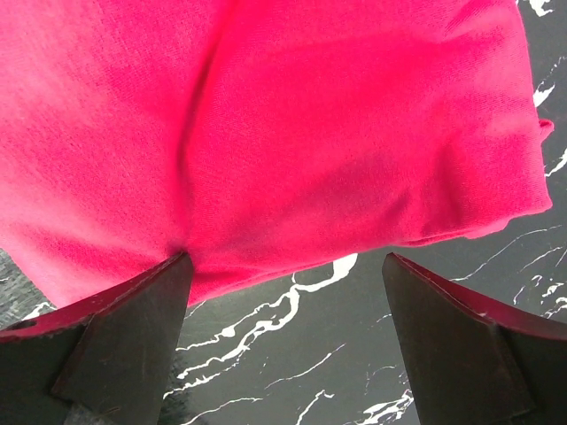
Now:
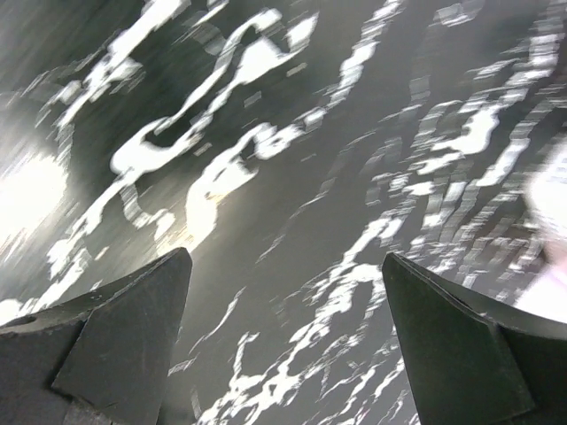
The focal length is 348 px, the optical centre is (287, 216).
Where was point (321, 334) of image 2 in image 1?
[396, 416]
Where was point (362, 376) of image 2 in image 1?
out of view
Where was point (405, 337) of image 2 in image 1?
on the gripper
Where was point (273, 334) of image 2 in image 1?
[351, 399]
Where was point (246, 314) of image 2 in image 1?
[337, 370]
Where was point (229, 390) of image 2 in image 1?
out of view
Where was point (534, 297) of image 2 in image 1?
out of view
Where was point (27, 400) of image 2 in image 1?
on the gripper
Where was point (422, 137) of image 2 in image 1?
out of view
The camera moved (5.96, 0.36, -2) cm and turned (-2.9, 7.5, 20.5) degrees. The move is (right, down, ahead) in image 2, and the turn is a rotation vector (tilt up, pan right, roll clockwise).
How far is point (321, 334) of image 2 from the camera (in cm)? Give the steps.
In image 1: (396, 416)
Lens distortion: small
With the camera's turn undone = (396, 416) rotated by (2.9, -7.5, -20.5) degrees = (402, 347)
Disparity in x = 402 - 321 = 81 px
Pixels from centre = 402 - 287 = 115 px
Depth = (focal length * move right - pixels from centre * move ahead) / disparity = (348 * 5.96 - 115 * (-2)) / 81 = (2074.08 - (-230)) / 81 = 2304.08 / 81 = 28.4 cm
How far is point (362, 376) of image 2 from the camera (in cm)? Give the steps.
In image 1: out of view, so can't triangulate
Estimated depth ≈ 32.9 cm
